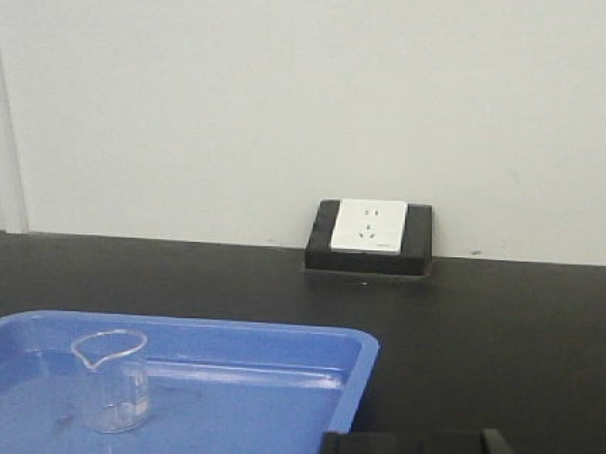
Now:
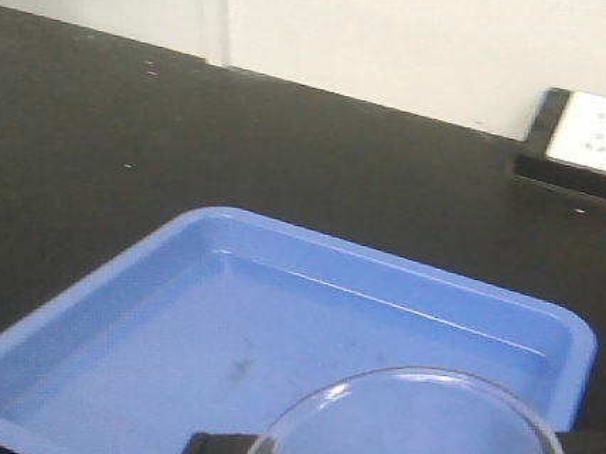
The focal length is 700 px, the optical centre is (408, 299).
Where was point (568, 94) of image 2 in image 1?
[337, 202]
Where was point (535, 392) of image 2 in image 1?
[333, 397]
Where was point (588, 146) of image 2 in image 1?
[361, 235]
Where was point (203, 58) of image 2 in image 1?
[1, 229]
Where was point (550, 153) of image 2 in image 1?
[332, 245]
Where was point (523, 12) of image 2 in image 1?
[288, 144]
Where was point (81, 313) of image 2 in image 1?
out of view
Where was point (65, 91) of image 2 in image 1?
out of view
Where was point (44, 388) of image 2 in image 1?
out of view
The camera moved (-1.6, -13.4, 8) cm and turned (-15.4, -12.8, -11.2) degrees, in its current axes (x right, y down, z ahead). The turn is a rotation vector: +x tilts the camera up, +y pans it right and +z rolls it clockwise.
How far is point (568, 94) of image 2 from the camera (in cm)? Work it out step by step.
Same point in image 1: (337, 202)
Lens distortion: small
Without the rotation = (337, 202) rotated by (15.4, 12.8, 11.2) degrees = (536, 0)
Disparity in y = 0 - 94 = -94 px
Pixels from centre = 0 - 299 = -299 px
Depth = (focal length * move down - pixels from centre * move ahead) / disparity = (700 * (-13.4) - (-299) * 8) / (-94) = (-9380 - (-2392)) / (-94) = -6988 / (-94) = 74.3 cm
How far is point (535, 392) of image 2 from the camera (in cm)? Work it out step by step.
Same point in image 1: (333, 397)
Lens distortion: small
Without the rotation = (333, 397) rotated by (15.4, 12.8, 11.2) degrees = (491, 207)
Disparity in y = 207 - 392 = -185 px
Pixels from centre = 207 - 299 = -92 px
Depth = (focal length * move down - pixels from centre * move ahead) / disparity = (700 * (-13.4) - (-92) * 8) / (-185) = (-9380 - (-736)) / (-185) = -8644 / (-185) = 46.7 cm
